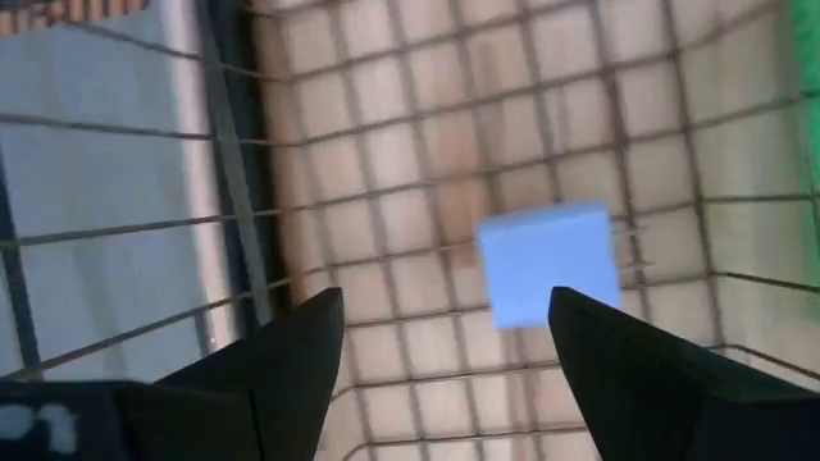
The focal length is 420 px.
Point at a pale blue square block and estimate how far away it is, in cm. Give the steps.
Position in the image: (545, 261)
Opposite edges: (484, 277), (613, 254)
Size in the image = sqrt((613 - 484)^2 + (277 - 254)^2) = 131 px
Real size ≈ 4.6 cm
Distance = focal length * real size / size in the image = 420 * 4.6 / 131 = 14.7 cm
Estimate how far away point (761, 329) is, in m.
0.159
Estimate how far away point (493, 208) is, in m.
0.172
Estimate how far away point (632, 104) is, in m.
0.159
